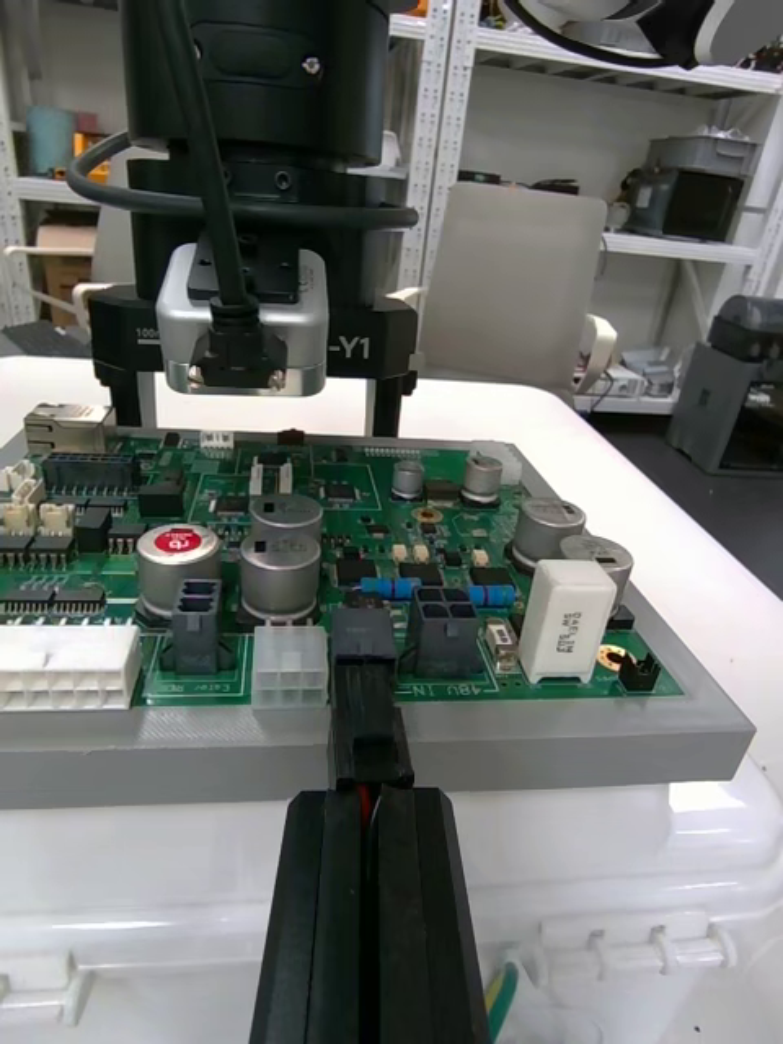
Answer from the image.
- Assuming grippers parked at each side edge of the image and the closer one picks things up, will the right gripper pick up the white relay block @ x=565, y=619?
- yes
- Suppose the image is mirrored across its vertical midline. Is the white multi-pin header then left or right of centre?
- right
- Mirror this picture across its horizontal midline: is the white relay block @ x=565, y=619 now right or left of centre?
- right
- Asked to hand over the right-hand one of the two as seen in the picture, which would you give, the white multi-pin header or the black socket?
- the black socket
